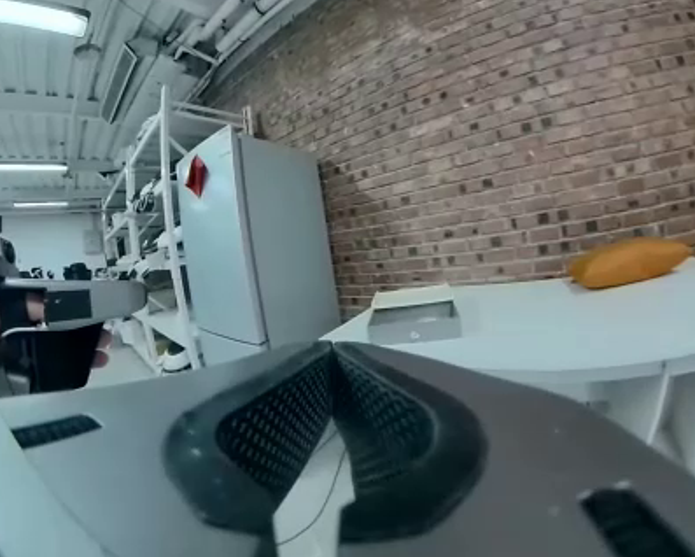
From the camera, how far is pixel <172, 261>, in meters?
1.17 meters
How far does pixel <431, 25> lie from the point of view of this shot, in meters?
0.84 meters
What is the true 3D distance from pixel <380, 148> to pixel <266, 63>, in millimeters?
1174 millimeters
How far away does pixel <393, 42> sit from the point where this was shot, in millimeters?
956 millimeters
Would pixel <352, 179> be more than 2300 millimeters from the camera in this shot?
No
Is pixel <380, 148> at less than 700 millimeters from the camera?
No
